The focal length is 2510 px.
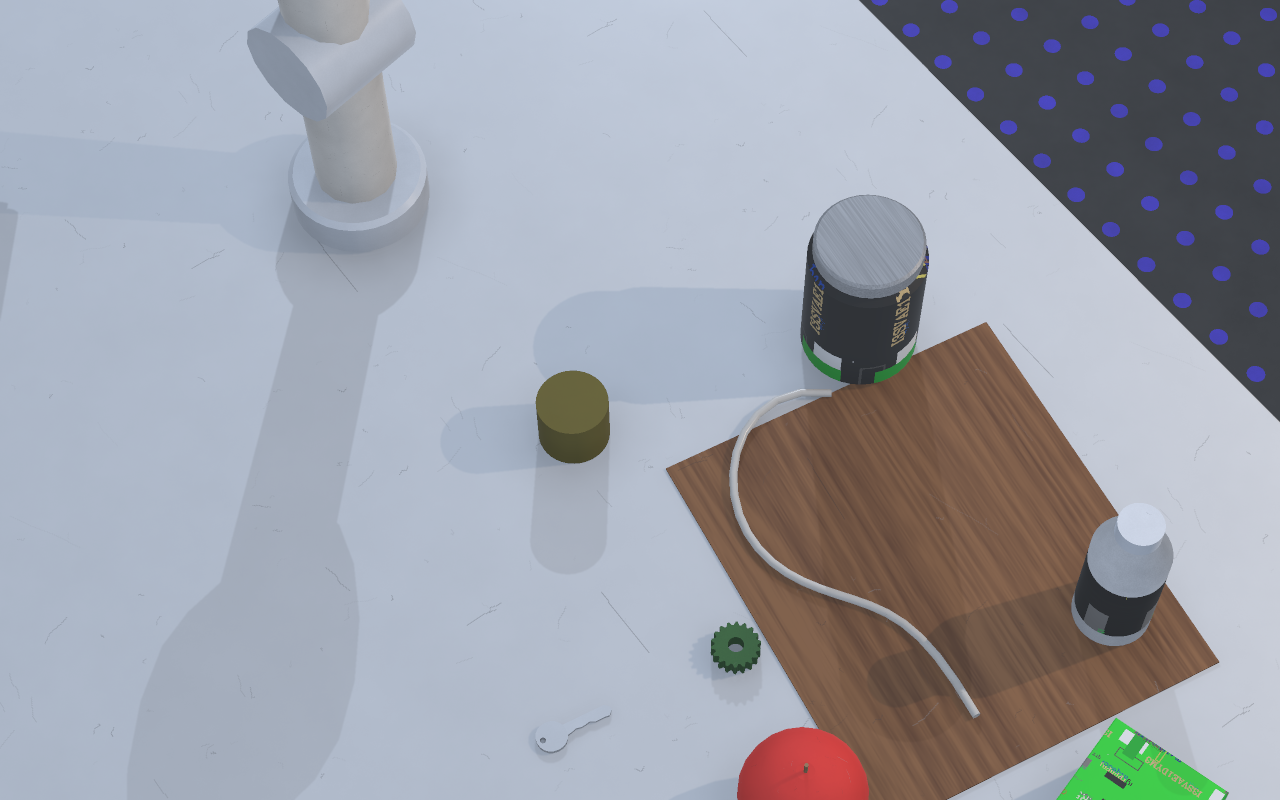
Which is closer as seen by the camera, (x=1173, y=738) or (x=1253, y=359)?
(x=1173, y=738)

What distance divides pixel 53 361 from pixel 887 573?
603 mm

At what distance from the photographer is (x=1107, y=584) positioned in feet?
5.183

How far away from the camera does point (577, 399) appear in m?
1.698

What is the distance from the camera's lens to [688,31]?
1.907 m

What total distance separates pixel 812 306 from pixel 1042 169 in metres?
1.206

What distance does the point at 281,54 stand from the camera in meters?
1.639

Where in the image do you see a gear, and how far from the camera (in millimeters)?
(730, 656), 1636 millimeters

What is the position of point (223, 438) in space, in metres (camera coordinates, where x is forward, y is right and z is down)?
(1.734, -0.288, 0.027)

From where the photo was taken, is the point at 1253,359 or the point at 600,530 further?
the point at 1253,359

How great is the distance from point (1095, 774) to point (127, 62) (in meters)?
0.902

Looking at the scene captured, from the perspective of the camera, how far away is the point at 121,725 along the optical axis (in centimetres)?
162.9

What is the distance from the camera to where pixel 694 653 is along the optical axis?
164.9 centimetres

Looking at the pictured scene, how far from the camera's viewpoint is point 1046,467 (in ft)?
5.624

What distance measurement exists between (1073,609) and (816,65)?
481 millimetres

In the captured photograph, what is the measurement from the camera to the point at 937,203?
1825mm

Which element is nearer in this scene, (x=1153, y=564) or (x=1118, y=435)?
(x=1153, y=564)

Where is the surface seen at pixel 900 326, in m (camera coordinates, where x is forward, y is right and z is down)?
(1.688, 0.175, -0.050)
